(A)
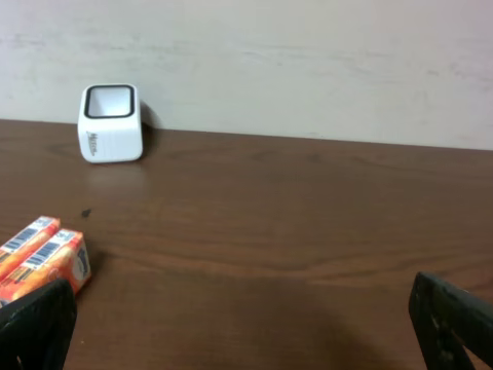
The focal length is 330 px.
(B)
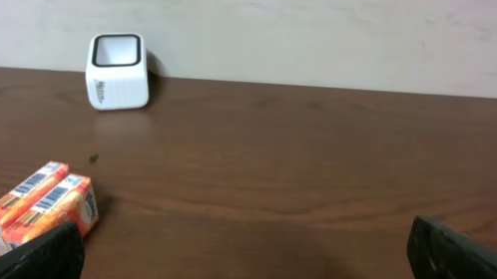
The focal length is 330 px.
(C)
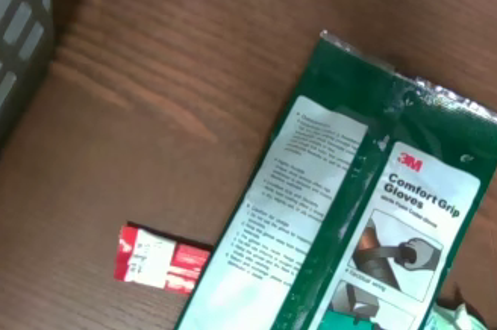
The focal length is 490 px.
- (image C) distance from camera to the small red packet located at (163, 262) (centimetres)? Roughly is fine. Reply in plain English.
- The small red packet located at (163, 262) sits 30 centimeters from the camera.
